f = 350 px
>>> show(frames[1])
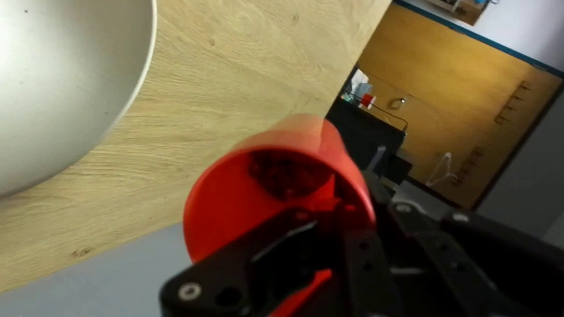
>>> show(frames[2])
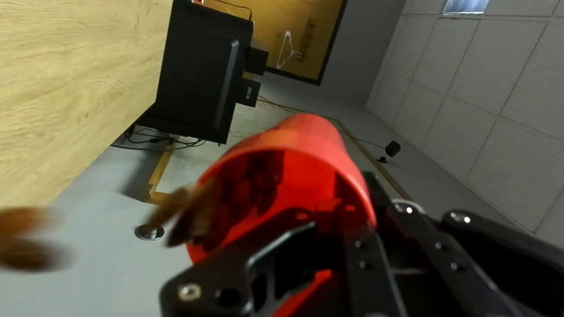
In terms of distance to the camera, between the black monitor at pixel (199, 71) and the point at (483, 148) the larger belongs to the point at (483, 148).
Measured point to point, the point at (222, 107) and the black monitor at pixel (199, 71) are 0.11 m apart.
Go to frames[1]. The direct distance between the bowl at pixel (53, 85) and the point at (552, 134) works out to 3.53 m.
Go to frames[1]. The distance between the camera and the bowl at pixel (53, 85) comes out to 0.20 m.
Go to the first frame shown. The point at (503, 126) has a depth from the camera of 2.94 m.
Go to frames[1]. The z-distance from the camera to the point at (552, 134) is 2.82 m.
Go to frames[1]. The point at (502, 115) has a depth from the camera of 2.95 m.
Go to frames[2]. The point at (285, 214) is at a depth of 0.12 m.
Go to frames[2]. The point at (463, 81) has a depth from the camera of 2.08 m.
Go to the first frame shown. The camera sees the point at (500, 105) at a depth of 2.95 m.
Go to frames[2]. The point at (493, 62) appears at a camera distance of 1.88 m.
